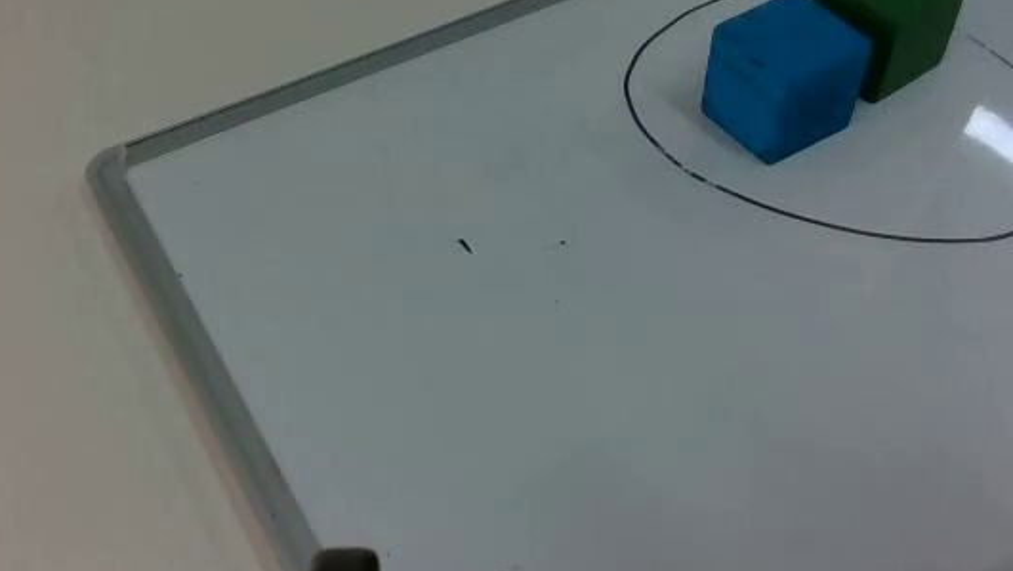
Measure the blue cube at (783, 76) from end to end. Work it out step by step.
Actual size: about 8.0 cm
Edges: (715, 28), (849, 123)
Size in the image = sqrt((849 - 715)^2 + (123 - 28)^2) = 164 px
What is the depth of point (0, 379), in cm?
49.7
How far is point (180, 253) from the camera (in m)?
0.538
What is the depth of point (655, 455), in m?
0.449
